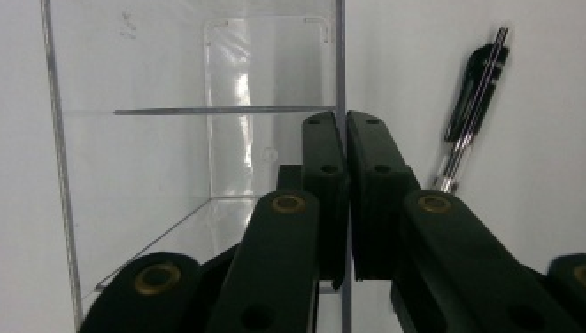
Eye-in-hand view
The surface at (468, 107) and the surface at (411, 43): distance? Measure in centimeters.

4.4 centimeters

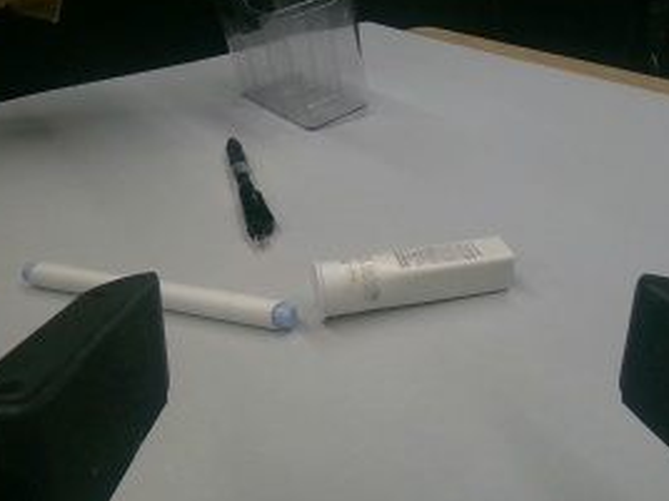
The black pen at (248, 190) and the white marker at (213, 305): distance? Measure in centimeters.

10.7 centimeters

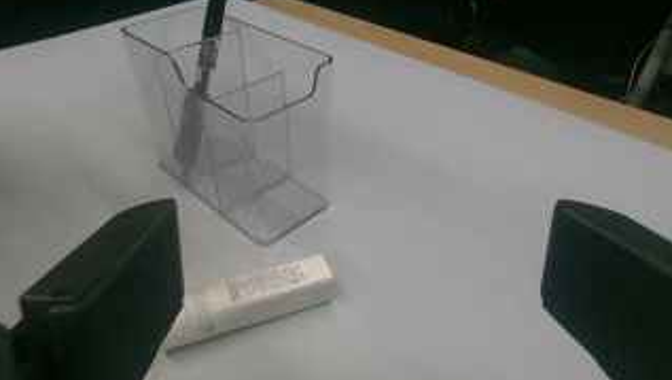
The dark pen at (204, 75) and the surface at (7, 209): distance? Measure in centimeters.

15.9 centimeters

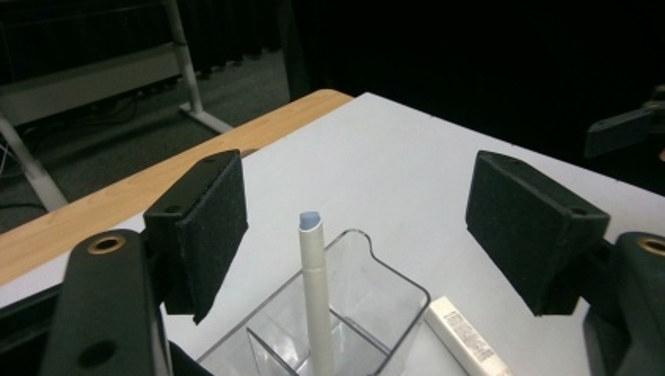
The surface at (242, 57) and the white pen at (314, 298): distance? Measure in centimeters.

256.5 centimeters

